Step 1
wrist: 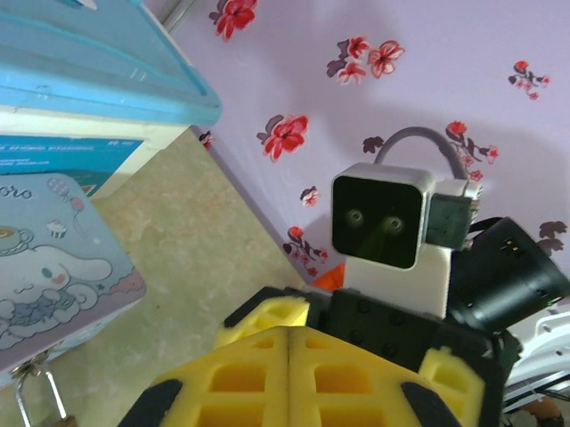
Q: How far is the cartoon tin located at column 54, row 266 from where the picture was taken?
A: The estimated depth of the cartoon tin located at column 54, row 266 from the camera is 24.2 cm.
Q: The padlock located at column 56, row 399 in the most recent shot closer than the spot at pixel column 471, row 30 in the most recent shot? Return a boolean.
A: true
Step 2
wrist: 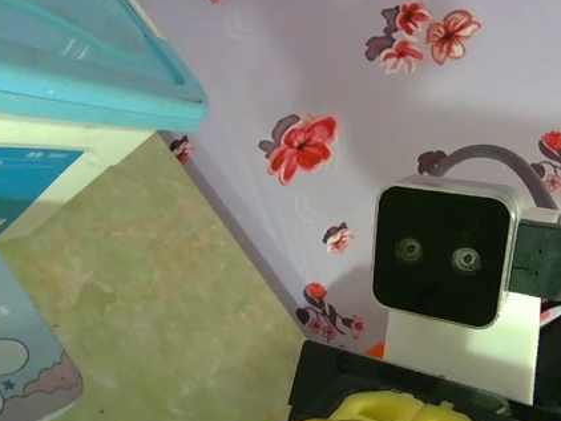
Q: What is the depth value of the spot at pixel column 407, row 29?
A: The scene depth at the spot at pixel column 407, row 29 is 68.8 cm.
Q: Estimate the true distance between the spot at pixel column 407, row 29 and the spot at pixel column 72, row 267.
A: Going straight from the spot at pixel column 407, row 29 to the spot at pixel column 72, row 267 covers 50.4 cm.
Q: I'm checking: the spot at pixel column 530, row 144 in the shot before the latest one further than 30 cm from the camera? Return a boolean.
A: true
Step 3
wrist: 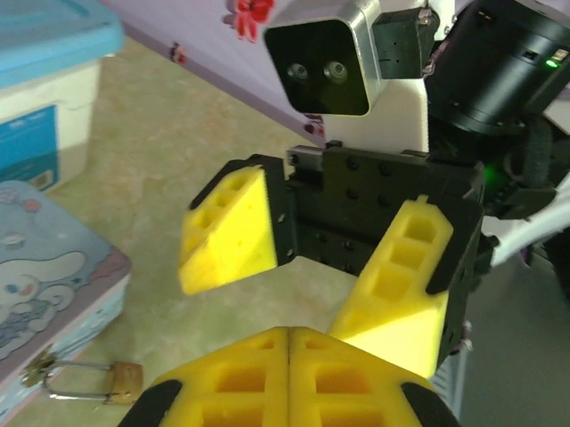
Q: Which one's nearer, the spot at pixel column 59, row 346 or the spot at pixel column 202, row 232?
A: Measured from the camera, the closer of the spot at pixel column 59, row 346 and the spot at pixel column 202, row 232 is the spot at pixel column 202, row 232.
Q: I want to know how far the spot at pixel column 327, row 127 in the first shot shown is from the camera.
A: The camera sees the spot at pixel column 327, row 127 in the first shot shown at a depth of 71.5 cm.
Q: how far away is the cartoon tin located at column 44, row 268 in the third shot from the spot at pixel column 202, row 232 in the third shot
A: The straight-line distance between the spot at pixel column 202, row 232 in the third shot and the cartoon tin located at column 44, row 268 in the third shot is 16.8 cm.
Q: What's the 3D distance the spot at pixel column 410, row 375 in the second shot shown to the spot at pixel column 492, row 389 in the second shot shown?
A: The vector from the spot at pixel column 410, row 375 in the second shot shown to the spot at pixel column 492, row 389 in the second shot shown has a length of 3.0 cm.
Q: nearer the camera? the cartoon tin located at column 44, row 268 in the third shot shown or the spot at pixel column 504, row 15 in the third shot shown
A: Comparing the cartoon tin located at column 44, row 268 in the third shot shown with the spot at pixel column 504, row 15 in the third shot shown, the nearer to the camera is the spot at pixel column 504, row 15 in the third shot shown.
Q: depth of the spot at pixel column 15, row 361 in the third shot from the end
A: The spot at pixel column 15, row 361 in the third shot from the end appears at a camera distance of 19.2 cm.
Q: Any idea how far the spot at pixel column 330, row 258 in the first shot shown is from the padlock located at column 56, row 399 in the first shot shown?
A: The 3D distance between the spot at pixel column 330, row 258 in the first shot shown and the padlock located at column 56, row 399 in the first shot shown comes to 56.9 cm.
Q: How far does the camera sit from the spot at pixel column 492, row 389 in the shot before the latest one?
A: The scene depth at the spot at pixel column 492, row 389 in the shot before the latest one is 16.4 cm.
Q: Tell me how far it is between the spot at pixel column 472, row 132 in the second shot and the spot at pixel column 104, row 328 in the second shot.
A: As the crow flies, the spot at pixel column 472, row 132 in the second shot to the spot at pixel column 104, row 328 in the second shot is 50.0 cm.
